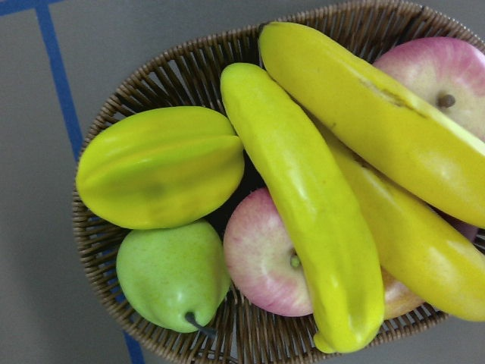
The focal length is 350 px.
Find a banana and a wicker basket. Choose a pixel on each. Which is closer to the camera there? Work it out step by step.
Banana: at (402, 134), depth ≈ 16.9 cm
Wicker basket: at (180, 76), depth ≈ 24.8 cm
Comparison: 16.9 < 24.8
Closer: banana
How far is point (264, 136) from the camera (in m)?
0.186
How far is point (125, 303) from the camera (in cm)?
23.9
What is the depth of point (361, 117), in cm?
17.6
